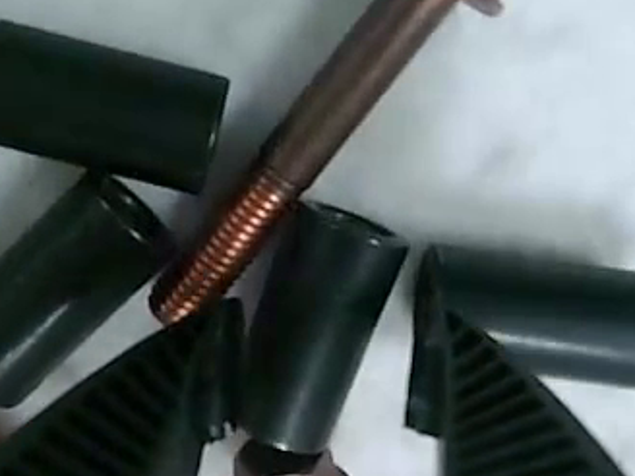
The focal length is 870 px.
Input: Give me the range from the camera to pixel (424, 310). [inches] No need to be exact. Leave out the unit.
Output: 5
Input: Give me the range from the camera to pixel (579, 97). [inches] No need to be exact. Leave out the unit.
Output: 5
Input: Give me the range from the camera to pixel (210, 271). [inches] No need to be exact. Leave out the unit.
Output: 5
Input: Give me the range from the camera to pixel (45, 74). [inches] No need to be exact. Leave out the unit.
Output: 4
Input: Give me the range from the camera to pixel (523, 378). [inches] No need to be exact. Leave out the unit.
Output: 4
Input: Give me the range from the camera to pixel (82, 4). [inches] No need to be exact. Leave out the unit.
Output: 5
